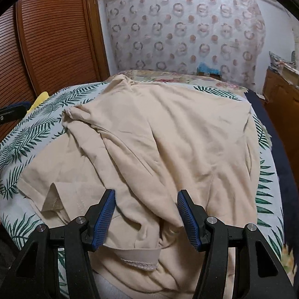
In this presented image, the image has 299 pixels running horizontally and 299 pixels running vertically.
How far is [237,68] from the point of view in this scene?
1469 millimetres

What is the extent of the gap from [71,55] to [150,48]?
1.284 meters

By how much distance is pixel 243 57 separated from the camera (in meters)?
1.312

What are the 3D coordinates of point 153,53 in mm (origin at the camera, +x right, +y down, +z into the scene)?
(63, -1395, 1747)

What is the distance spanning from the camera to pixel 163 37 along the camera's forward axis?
4.983 ft

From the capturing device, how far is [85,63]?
1.018m

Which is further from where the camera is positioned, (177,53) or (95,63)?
(177,53)

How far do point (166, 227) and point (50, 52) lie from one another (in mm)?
1150

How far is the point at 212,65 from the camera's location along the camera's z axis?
1610mm

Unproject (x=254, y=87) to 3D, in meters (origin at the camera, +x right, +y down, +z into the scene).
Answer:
(1.524, -0.917, 1.533)

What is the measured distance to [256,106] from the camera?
0.962 meters

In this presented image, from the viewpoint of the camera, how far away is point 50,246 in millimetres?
51

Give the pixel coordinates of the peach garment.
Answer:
[159,137]

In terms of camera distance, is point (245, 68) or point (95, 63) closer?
point (95, 63)

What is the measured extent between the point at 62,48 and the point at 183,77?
3.775 ft

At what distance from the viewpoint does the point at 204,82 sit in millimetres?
1224

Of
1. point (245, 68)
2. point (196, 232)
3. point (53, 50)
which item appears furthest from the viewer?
point (245, 68)

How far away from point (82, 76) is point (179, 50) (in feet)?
4.459
